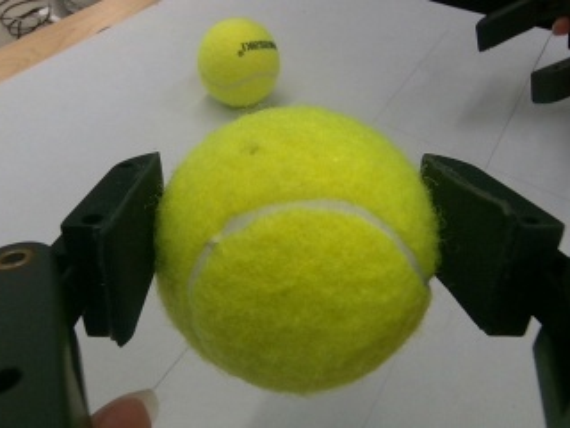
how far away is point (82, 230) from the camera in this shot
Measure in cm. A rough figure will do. 7 cm
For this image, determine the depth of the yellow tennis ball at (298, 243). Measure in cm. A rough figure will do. 7 cm
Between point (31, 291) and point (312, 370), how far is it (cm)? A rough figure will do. 6 cm
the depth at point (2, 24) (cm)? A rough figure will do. 172 cm
